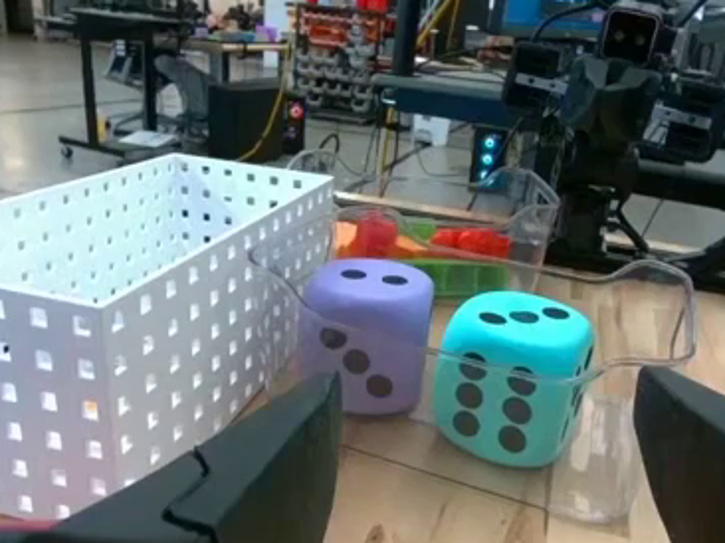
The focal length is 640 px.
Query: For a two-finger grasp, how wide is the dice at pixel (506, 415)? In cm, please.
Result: 8.4 centimeters
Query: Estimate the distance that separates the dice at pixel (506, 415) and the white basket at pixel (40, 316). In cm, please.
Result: 23.7 centimeters
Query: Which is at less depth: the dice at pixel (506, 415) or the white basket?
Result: the white basket
